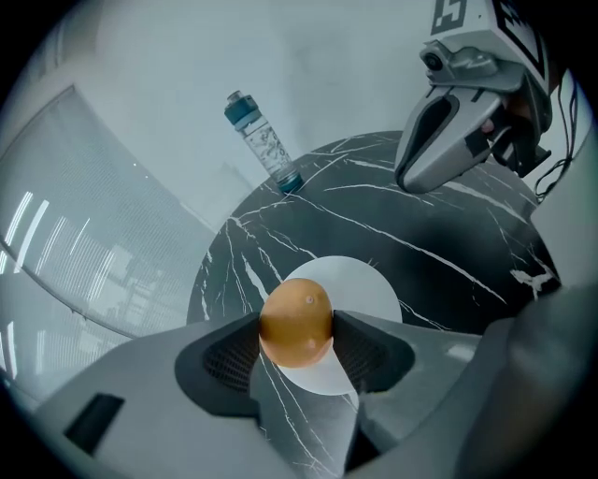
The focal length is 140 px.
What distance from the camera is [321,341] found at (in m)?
0.083

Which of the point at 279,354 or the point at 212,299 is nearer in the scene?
the point at 279,354

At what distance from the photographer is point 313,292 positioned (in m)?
0.096

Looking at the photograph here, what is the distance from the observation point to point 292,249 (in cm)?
23.8

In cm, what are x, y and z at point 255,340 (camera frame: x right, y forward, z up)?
(-3.0, 8.2, -6.8)

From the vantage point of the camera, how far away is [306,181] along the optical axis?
356 mm

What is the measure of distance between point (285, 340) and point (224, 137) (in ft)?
3.035

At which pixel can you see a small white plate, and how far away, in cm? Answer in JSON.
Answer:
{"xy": [369, 286], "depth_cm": 14.0}

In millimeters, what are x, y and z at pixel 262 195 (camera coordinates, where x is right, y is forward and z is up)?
(-120, 437, 144)

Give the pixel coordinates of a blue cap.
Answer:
(242,109)

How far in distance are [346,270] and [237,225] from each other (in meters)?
0.345

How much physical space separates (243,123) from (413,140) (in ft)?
1.005

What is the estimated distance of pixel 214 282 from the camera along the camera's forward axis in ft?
0.982

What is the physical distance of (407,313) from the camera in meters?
0.112

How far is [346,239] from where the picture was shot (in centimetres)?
19.9

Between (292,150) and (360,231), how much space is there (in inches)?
24.15

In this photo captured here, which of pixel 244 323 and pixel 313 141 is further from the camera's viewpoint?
pixel 313 141

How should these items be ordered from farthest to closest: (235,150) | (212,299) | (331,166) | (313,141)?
(235,150) → (313,141) → (331,166) → (212,299)

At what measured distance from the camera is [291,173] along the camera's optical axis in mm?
347
